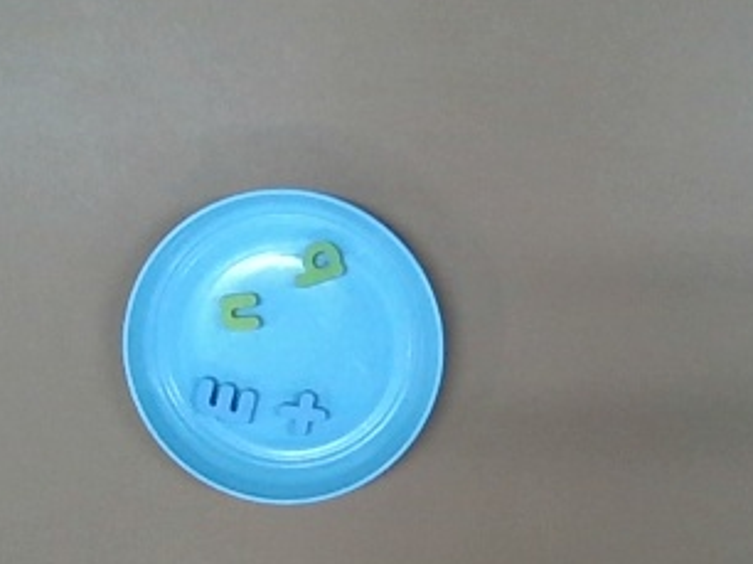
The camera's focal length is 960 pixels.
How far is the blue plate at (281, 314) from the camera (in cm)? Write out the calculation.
Physical size: about 19.8 cm
Edges: (124, 347), (441, 347)
Apparent size = 441 - 124 = 317 px
Depth = focal length * physical size / apparent size = 960 * 19.8 / 317 = 60.0 cm
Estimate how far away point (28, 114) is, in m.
0.59
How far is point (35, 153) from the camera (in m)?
0.60
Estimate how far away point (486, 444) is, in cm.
63.1
